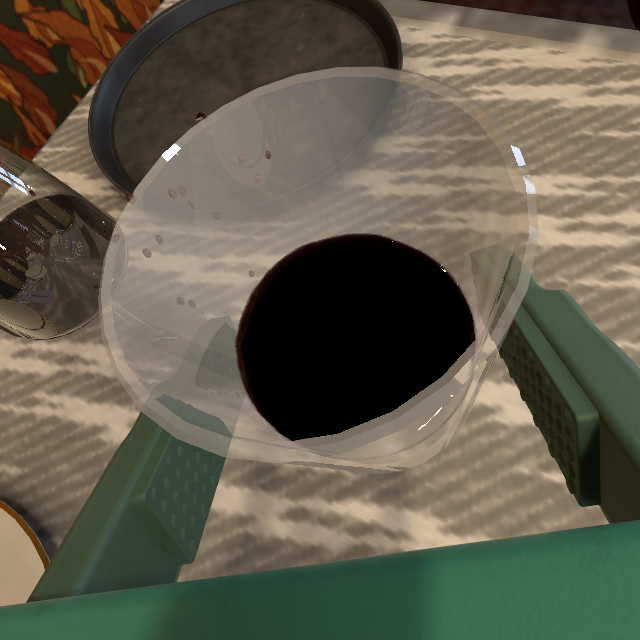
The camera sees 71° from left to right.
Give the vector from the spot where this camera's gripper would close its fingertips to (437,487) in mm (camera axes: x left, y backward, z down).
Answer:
(-72, -169, 122)

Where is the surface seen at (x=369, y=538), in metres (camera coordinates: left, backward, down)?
(-0.034, -0.309, 0.151)

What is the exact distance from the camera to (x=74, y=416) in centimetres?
38.7

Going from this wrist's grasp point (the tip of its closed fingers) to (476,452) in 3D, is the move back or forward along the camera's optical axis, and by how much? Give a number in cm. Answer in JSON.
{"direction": "forward", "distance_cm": 17.3}

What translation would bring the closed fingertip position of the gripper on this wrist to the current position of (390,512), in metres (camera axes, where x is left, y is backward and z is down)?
(-0.039, -0.167, 0.139)

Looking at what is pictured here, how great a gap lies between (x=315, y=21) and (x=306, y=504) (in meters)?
0.521

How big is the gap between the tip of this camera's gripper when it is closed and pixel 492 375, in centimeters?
23.0

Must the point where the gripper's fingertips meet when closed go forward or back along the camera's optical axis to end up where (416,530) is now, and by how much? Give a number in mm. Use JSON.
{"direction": "forward", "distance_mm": 160}

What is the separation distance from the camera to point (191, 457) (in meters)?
0.102

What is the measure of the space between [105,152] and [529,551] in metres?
0.552

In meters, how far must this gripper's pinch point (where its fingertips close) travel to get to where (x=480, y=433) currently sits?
0.222

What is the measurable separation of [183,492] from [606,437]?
0.080m

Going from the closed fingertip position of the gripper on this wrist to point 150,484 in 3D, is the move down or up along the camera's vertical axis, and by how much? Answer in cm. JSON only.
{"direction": "down", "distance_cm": 3.6}

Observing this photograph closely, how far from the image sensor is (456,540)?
299mm

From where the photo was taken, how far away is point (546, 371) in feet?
0.260

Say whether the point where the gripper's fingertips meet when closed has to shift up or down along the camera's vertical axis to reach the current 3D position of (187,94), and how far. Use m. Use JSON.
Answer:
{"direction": "up", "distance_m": 0.255}

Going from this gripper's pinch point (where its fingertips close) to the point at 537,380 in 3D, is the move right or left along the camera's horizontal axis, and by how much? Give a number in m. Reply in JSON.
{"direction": "right", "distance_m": 0.030}

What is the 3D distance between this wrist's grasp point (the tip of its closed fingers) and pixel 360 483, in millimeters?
217

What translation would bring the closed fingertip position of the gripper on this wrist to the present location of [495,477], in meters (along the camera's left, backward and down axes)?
(-0.111, -0.164, 0.113)

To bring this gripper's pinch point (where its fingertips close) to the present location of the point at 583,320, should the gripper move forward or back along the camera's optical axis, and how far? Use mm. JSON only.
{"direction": "back", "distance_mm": 59}
